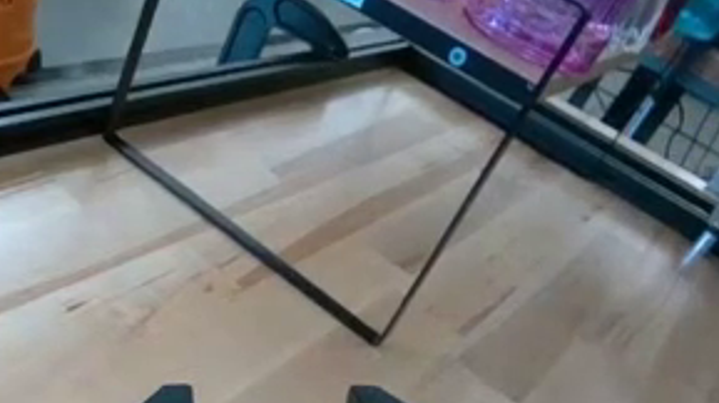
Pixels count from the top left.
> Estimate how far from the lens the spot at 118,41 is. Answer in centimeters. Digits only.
287.3
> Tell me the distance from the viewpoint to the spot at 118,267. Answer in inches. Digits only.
14.5
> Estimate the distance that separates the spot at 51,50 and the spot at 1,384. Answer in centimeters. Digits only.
252.7
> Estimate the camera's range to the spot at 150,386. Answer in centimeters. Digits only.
31.4
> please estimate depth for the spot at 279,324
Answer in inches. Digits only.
15.3
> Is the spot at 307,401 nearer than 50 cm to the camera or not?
yep
